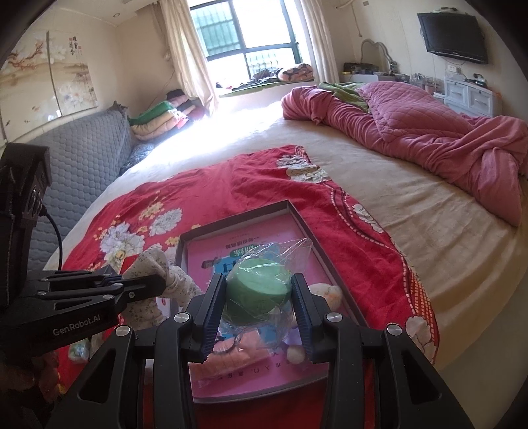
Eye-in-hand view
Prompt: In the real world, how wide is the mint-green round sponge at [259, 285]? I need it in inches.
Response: 1.4 inches

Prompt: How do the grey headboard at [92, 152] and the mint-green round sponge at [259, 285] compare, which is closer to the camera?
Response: The mint-green round sponge

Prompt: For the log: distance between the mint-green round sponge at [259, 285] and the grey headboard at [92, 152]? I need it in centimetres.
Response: 152.5 centimetres

